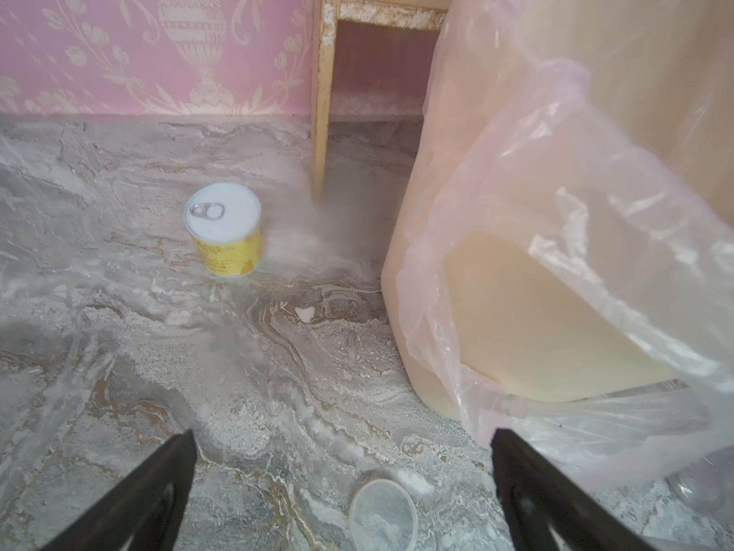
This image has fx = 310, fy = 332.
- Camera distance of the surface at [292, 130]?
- ~18.5 inches
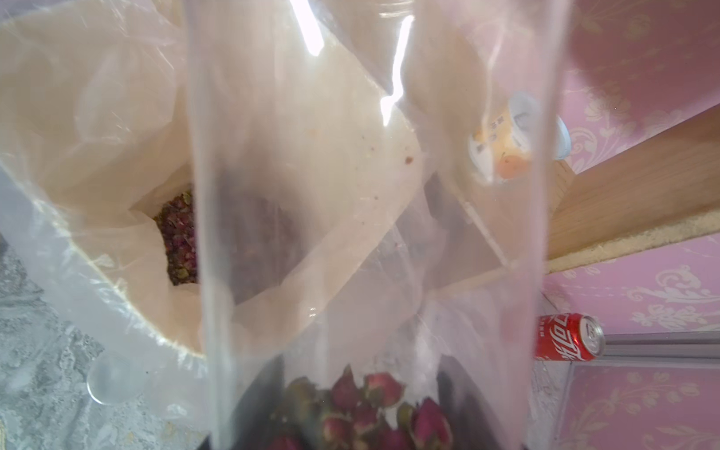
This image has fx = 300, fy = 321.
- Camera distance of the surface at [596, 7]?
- ~13.2 inches
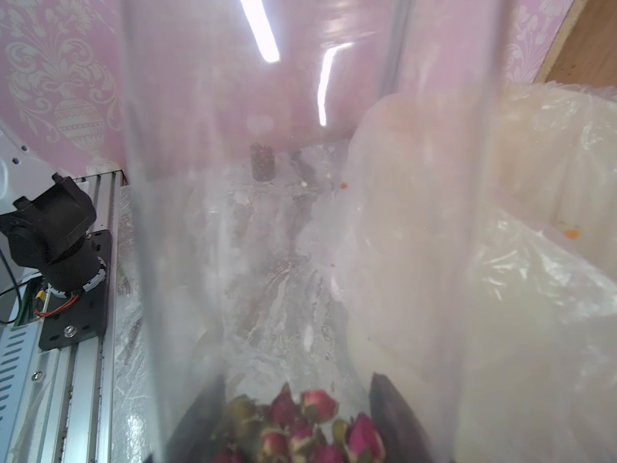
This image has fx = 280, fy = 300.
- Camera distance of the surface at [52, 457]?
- ~10.2 inches
